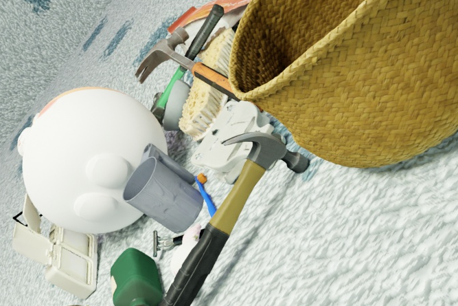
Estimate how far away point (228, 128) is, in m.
0.91
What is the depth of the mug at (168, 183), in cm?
102.3
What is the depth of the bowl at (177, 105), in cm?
124.7
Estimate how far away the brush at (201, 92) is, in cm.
121.1
